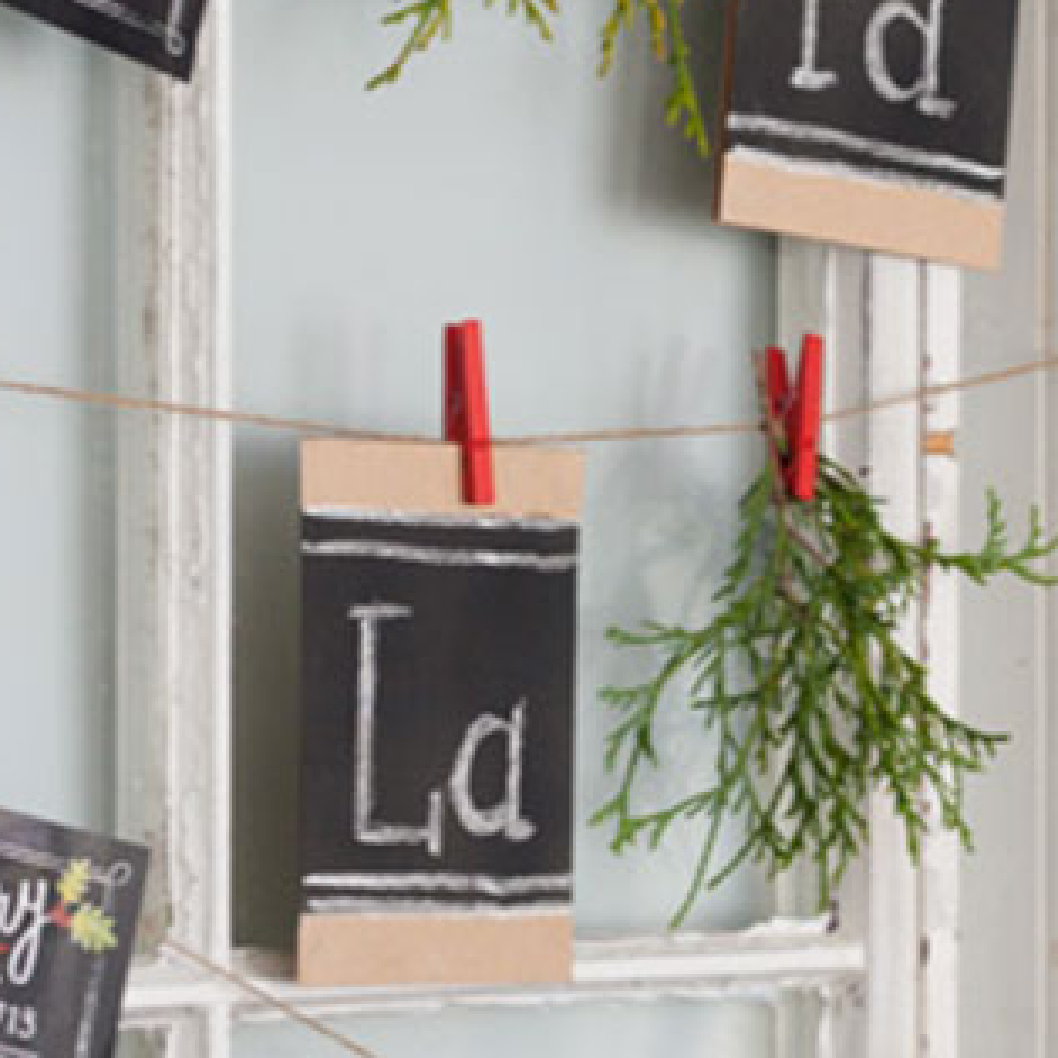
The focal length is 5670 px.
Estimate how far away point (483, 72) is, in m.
1.28
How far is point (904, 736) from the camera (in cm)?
128.7
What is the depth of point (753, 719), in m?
1.30
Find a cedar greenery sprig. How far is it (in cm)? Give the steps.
Location: (806, 692)
Edge pixels: (678, 918), (988, 496)
Apparent size = √((988 − 678)² + (918 − 496)²) = 524 px
Actual size ≈ 11.8 cm
Depth = focal length × actual size / apparent size = 5670 × 11.8 / 524 = 127.7 cm
